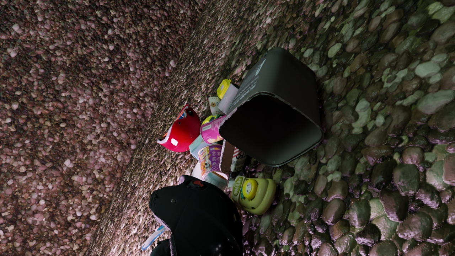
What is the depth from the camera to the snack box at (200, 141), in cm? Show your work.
Edge pixels: (218, 114), (194, 157)
Actual span across the view ≈ 18.5 cm
Span in pixels = sqrt((218 - 194)^2 + (157 - 114)^2) = 49 px
Focal length ≈ 330 px
Depth = focal length * actual span / span in pixels = 330 * 18.5 / 49 = 124.6 cm
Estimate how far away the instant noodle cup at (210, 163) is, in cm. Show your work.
Edge pixels: (203, 147), (203, 179)
Actual span across the view ≈ 10.4 cm
Span in pixels = 179 - 147 = 32 px
Depth = focal length * actual span / span in pixels = 330 * 10.4 / 32 = 107.2 cm
